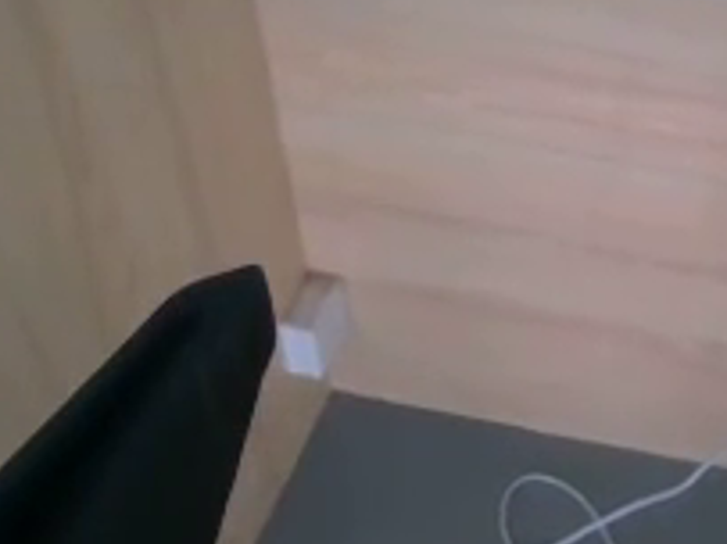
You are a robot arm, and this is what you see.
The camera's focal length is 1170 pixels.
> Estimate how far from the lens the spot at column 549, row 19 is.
967 mm
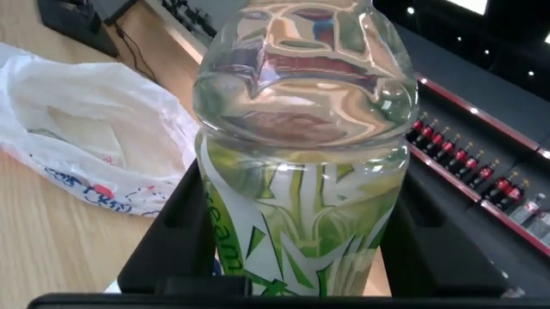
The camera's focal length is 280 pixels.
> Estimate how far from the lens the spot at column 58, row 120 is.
375 mm
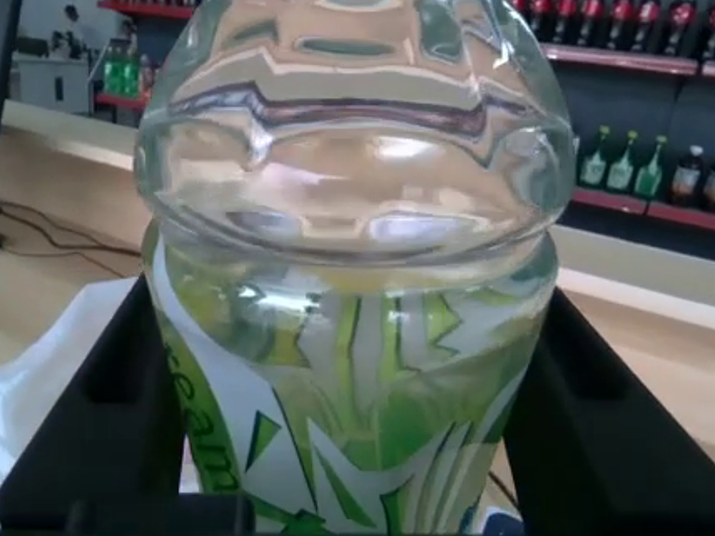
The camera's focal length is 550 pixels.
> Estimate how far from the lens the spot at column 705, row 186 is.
1805 mm
